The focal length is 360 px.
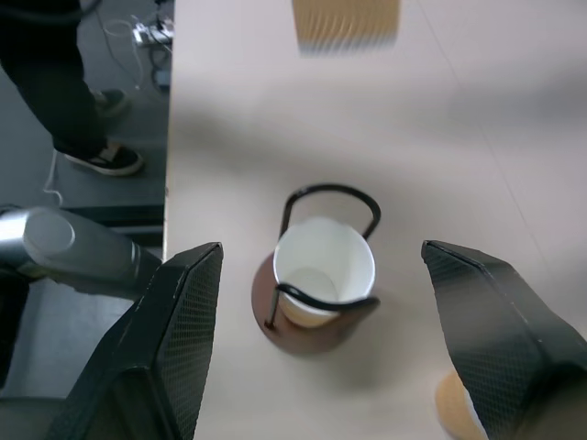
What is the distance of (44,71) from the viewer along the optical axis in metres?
0.882

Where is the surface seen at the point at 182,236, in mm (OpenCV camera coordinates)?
(-105, 16, 360)

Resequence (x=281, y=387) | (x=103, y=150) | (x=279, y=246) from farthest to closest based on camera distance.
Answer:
1. (x=103, y=150)
2. (x=281, y=387)
3. (x=279, y=246)

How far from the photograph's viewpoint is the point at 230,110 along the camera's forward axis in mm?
439

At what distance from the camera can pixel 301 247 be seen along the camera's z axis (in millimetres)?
266

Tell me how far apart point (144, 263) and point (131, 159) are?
0.767 m

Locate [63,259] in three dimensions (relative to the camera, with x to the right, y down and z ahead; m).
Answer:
(-0.277, 0.049, 0.441)

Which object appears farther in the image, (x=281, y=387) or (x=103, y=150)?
(x=103, y=150)

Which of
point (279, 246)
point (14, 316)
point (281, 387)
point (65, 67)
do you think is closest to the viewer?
point (279, 246)

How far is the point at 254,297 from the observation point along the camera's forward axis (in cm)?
33.4

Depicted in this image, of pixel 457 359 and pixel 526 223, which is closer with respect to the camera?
pixel 457 359

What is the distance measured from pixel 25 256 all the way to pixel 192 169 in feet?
0.710

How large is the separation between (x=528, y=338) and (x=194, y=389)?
0.064 meters

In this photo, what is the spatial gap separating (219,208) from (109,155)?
0.984 m

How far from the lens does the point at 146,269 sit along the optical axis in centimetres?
58.5

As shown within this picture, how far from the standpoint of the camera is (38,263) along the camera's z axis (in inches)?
16.31

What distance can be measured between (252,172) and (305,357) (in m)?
0.199

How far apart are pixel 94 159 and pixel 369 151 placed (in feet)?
3.482

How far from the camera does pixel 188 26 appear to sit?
501mm

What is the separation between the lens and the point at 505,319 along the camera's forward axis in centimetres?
6.7

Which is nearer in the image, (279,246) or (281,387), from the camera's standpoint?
(279,246)

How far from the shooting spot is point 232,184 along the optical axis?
1.284ft

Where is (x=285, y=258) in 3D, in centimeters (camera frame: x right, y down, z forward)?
(-0.2, 2.7, 26.1)
